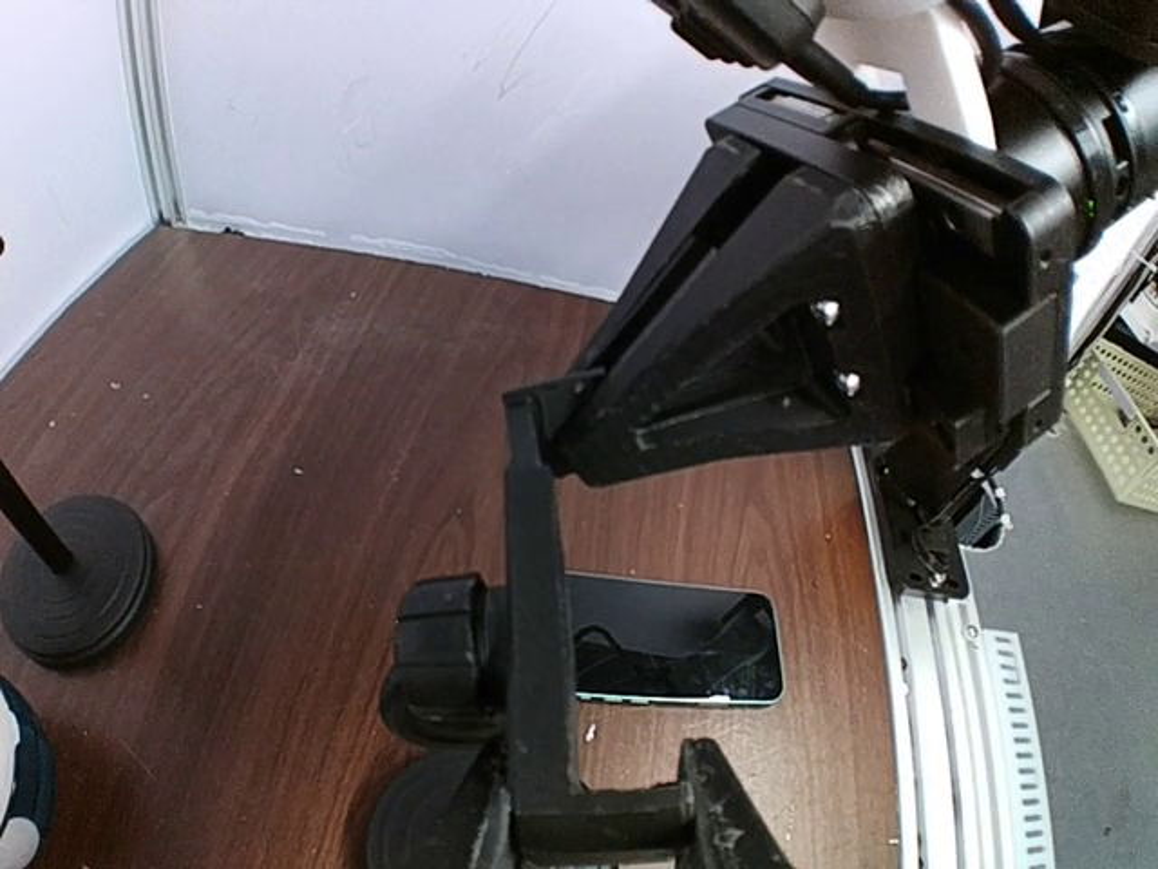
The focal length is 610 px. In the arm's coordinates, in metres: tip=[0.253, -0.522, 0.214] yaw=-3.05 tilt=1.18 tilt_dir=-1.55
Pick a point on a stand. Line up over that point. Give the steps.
Stand: pixel (78, 574)
Where the gripper would land: (528, 860)
Offset right in the picture ≈ -0.266 m
Offset up in the picture ≈ 0.095 m
Picture right, in the arm's axes = (cos(yaw), sin(yaw)) = (cos(-3.05), sin(-3.05)) = (-0.996, -0.091)
Picture up, in the arm's axes = (-sin(yaw), cos(yaw)) = (0.091, -0.996)
Move = offset right · picture right + offset up · picture up = -0.266 · (-0.996, -0.091) + 0.095 · (0.091, -0.996) = (0.274, -0.070) m
Target = tip + move = (0.253, -0.522) + (0.274, -0.070) = (0.527, -0.592) m
Distance to move = √(0.274² + (-0.070)²) = 0.283 m
Already lined up (within 0.02 m)? 0.283 ≥ 0.02, so no
